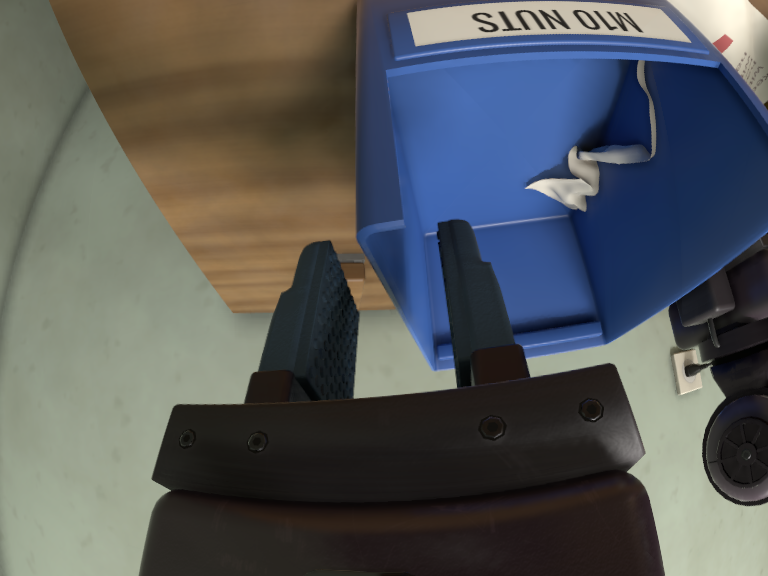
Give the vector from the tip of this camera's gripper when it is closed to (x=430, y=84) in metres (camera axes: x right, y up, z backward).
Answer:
(0.021, 0.102, -0.048)

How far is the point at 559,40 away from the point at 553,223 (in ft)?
0.794

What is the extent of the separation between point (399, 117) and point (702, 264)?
17.9 centimetres

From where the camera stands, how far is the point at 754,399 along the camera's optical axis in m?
0.127

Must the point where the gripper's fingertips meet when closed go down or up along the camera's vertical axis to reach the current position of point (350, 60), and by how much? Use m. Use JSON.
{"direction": "up", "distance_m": 0.109}

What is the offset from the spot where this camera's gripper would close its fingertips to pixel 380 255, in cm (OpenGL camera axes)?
(-0.4, 0.4, 3.1)

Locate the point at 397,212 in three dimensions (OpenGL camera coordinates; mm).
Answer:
(3, 16, -82)

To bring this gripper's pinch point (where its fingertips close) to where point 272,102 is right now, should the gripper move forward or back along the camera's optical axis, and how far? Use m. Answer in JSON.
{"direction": "forward", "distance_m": 0.055}

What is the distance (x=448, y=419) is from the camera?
2.44 inches

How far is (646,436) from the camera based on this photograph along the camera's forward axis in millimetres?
532

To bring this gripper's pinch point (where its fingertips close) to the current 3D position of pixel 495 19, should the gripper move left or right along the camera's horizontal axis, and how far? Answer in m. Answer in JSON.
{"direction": "right", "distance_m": 0.034}

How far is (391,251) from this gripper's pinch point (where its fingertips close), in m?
0.011

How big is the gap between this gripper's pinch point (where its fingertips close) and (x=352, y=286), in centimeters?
24.1

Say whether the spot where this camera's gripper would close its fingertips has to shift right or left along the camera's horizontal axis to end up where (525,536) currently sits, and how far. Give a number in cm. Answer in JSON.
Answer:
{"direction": "right", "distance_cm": 1.7}

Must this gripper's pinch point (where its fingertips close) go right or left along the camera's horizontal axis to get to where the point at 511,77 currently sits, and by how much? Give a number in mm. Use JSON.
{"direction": "right", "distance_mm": 65}

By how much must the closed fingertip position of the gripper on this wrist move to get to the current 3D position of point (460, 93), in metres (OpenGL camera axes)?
(0.038, 0.101, -0.054)

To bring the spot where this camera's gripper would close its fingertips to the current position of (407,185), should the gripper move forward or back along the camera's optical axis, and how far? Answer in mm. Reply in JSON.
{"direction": "forward", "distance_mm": 96}

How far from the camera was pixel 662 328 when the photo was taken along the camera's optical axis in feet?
2.031

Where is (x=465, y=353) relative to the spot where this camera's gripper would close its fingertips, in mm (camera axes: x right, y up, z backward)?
(14, -19, 52)

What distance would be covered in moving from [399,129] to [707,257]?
0.591ft
